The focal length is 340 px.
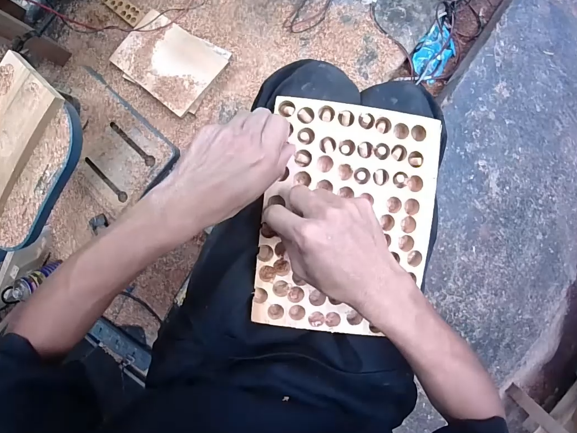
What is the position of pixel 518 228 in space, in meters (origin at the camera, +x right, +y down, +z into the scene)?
(0.657, 0.031, 0.813)

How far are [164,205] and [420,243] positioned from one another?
249mm

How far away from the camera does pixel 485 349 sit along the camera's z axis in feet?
2.731

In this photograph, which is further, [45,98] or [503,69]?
[503,69]

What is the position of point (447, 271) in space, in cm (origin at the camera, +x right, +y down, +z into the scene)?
(41.4, 14.2, 81.6)

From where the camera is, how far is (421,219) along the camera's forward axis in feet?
1.084

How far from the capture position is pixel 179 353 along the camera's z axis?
0.355 meters

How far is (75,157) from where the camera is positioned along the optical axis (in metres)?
0.386

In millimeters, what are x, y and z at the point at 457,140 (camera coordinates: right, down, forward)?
(440, -197, 796)

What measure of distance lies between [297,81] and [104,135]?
1.935 feet

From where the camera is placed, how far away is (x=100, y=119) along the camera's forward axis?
2.372ft

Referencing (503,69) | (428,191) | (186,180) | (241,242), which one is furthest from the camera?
(503,69)

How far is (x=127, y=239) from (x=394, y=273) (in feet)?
0.735

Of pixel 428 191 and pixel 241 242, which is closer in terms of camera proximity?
pixel 428 191

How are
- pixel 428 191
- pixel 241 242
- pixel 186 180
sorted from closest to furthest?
pixel 186 180 → pixel 428 191 → pixel 241 242

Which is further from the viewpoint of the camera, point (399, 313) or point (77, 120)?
point (77, 120)

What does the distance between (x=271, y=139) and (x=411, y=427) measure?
960 mm

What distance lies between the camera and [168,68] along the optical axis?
0.728 metres

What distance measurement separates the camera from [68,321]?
0.250m

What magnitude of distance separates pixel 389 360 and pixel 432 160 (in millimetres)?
229

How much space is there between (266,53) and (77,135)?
0.544 m

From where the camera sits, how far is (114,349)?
79.1cm

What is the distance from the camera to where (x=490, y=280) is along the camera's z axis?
0.816 meters
